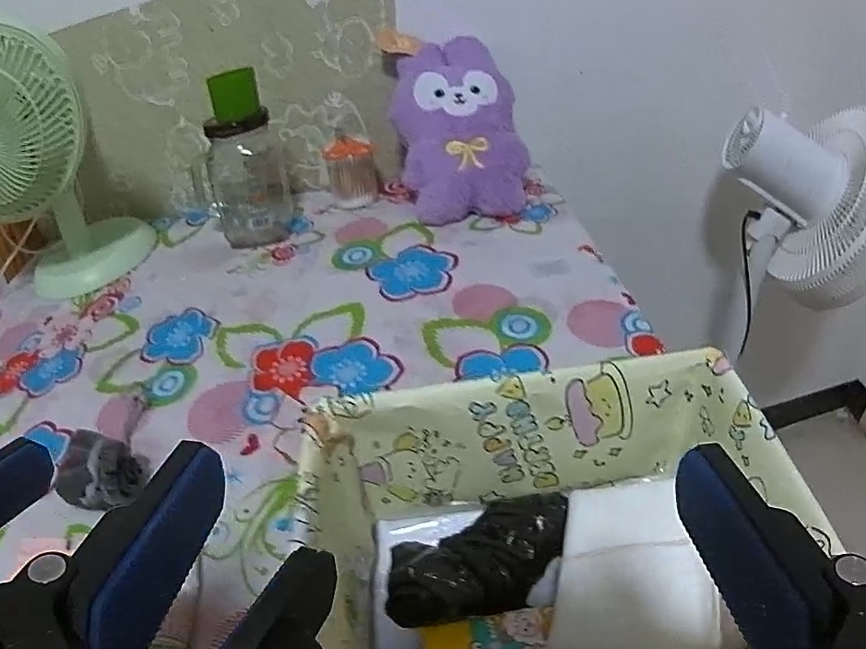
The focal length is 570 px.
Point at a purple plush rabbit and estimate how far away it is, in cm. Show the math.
Position in the image: (450, 100)
Opposite edges: (405, 143), (513, 120)
Span in the image = √((513 - 405)² + (143 - 120)²) = 110 px
Real span ≈ 11.9 cm
Distance = focal length × real span / span in the image = 570 × 11.9 / 110 = 61.7 cm
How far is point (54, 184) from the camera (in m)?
0.465
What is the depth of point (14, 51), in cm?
37.1
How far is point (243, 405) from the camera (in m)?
0.387
